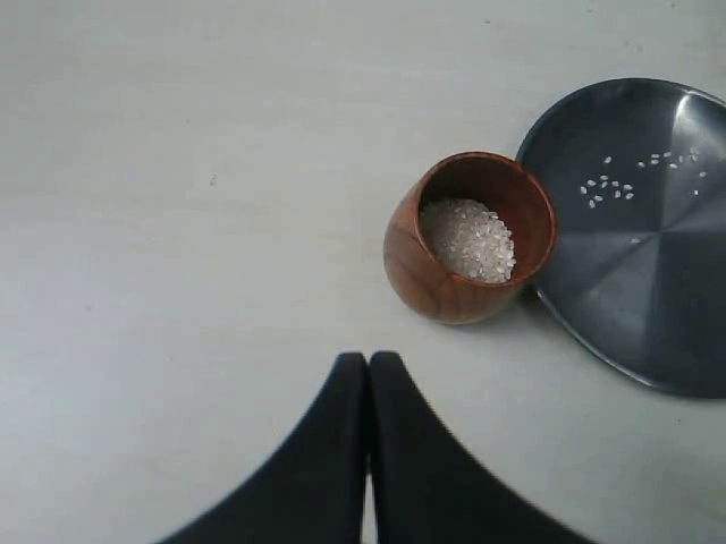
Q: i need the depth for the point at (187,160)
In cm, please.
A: 32.3cm from the camera.
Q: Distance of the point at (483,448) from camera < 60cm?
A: Yes.
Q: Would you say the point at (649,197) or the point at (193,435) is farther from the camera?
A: My answer is the point at (649,197).
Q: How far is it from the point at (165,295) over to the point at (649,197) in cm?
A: About 29.7cm.
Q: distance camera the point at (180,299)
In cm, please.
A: It's roughly 29.5cm from the lens.
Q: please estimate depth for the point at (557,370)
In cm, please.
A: 31.0cm from the camera.
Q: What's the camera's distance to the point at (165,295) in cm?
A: Somewhere near 29.5cm.
